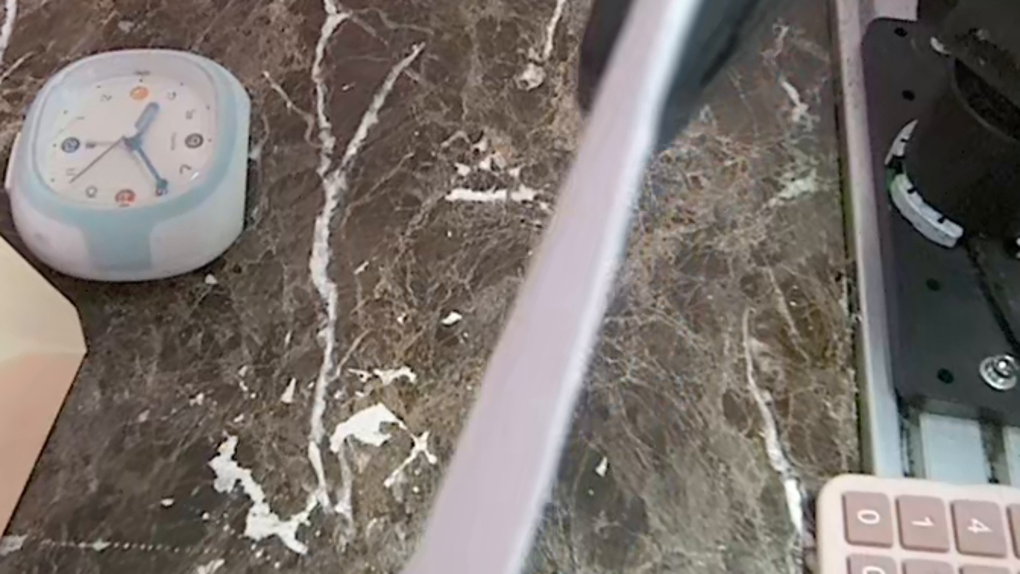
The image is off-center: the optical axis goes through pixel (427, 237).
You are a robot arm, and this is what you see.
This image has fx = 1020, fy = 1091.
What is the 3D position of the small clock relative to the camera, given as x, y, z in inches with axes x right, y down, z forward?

(-4.2, -1.5, 16.3)

